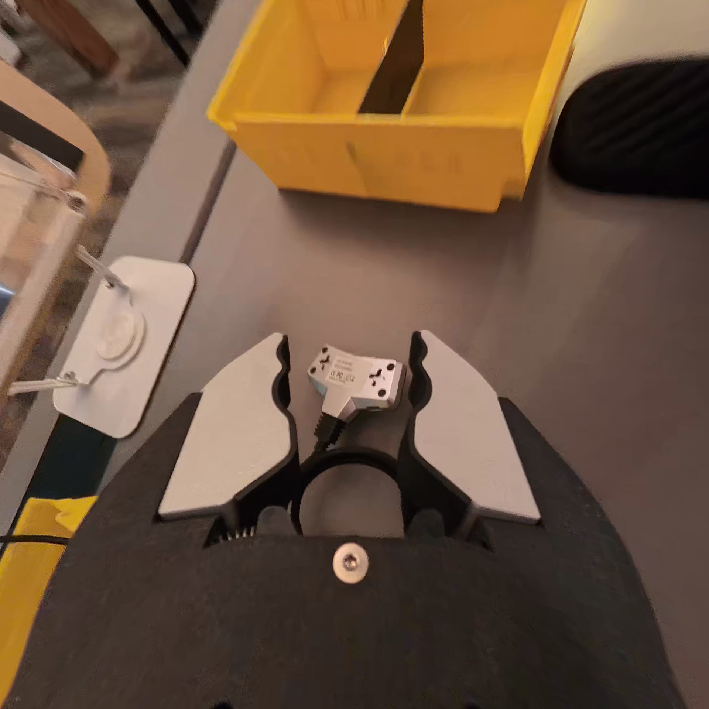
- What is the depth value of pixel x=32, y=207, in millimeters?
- 235 millimeters.
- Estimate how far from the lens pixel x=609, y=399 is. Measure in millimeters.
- 225 millimeters.
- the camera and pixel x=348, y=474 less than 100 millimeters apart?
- No.
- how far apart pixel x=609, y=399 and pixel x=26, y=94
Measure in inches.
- 19.9 inches.
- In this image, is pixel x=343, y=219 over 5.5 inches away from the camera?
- Yes.
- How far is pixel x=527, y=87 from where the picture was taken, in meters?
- 0.306 meters.
